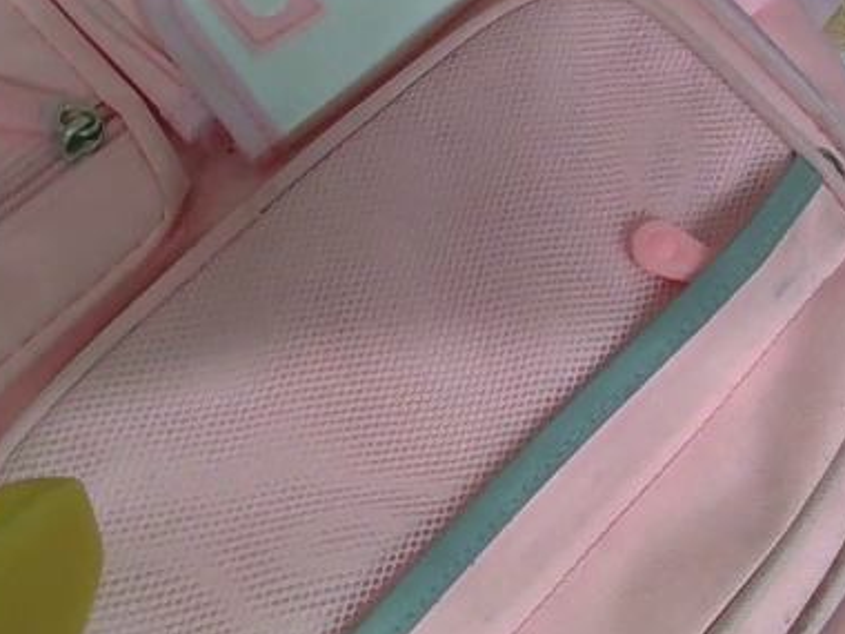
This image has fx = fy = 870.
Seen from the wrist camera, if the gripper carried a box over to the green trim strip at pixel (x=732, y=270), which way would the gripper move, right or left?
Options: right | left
right
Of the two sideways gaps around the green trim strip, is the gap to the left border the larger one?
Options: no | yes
yes
